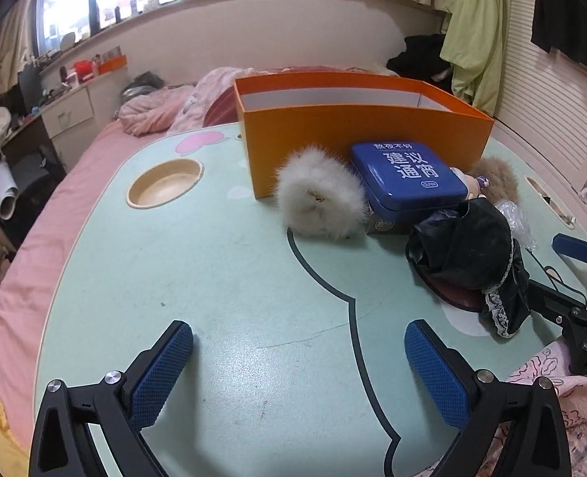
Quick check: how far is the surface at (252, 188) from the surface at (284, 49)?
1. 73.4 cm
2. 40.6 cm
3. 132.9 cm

3.

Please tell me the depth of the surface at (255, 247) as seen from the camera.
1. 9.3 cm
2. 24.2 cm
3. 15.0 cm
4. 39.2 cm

3.

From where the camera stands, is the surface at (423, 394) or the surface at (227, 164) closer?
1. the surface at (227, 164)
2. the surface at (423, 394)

2.

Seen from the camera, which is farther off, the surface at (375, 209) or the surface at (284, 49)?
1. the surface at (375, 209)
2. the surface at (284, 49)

2.

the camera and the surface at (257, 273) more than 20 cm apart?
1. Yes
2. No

2.

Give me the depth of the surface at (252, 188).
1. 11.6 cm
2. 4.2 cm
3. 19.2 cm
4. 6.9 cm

3.

